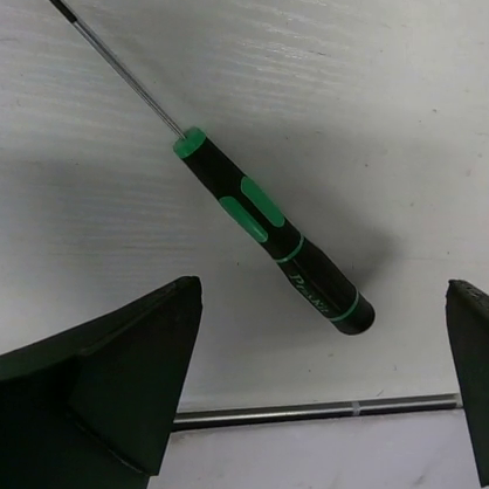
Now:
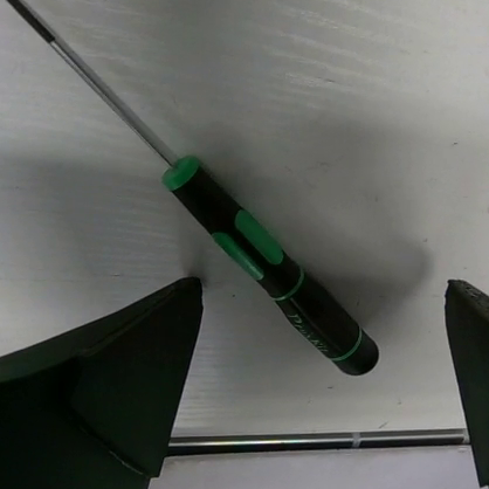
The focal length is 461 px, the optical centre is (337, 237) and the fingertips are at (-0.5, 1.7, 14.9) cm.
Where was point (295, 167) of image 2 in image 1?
[291, 137]
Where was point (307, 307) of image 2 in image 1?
[307, 267]
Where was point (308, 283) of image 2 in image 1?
[308, 245]
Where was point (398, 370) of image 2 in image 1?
[392, 335]
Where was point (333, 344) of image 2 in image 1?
[333, 303]
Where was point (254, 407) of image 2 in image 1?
[257, 378]
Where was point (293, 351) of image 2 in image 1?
[293, 319]
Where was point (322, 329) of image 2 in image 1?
[322, 289]
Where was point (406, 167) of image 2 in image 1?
[391, 134]
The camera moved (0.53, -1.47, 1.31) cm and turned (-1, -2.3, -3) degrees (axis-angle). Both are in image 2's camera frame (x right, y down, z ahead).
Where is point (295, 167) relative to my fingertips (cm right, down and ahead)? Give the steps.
Same point in image 1: (291, 137)
Lens distortion: small
Without the rotation = (291, 137) rotated by (1, 2.3, 3) degrees = (315, 127)
Shift in y = 127 - 167 = -40 px
Pixels from centre = 127 - 237 = -110 px
Depth = (focal length × move down - pixels from centre × move ahead) / shift = (461 × (-1.47) - (-110) × 1.31) / (-40) = (-677.67 - (-144.1)) / (-40) = -533.57 / (-40) = 13.3 cm
Right of the camera = (x - centre x) × depth / focal length = (295 - 337) × 13.3 / 461 = -1.2 cm
Down from the camera = (y - centre y) × depth / focal length = (167 - 237) × 13.3 / 461 = -2.0 cm
From the fingertips = (right, down, depth) - fingertips = (-1.2, -2.0, 13.3) - (-0.5, 1.7, 14.9) = (-0.7, -3.7, -1.6) cm
Between the fingers? no
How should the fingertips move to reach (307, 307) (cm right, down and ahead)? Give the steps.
Same point in image 1: (307, 267)
Lens distortion: small
Without the rotation = (307, 267) rotated by (1, 2.3, 3) degrees = (324, 258)
Shift in y = 258 - 307 = -49 px
Pixels from centre = 258 - 237 = 21 px
Depth = (focal length × move down - pixels from centre × move ahead) / shift = (461 × (-1.47) - 21 × 1.31) / (-49) = (-677.67 - 27.51) / (-49) = -705.18 / (-49) = 14.4 cm
Right of the camera = (x - centre x) × depth / focal length = (307 - 337) × 14.4 / 461 = -0.9 cm
Down from the camera = (y - centre y) × depth / focal length = (307 - 237) × 14.4 / 461 = 2.2 cm
From the fingertips = (right, down, depth) - fingertips = (-0.9, 2.2, 14.4) - (-0.5, 1.7, 14.9) = (-0.4, 0.5, -0.5) cm
Between the fingers? yes
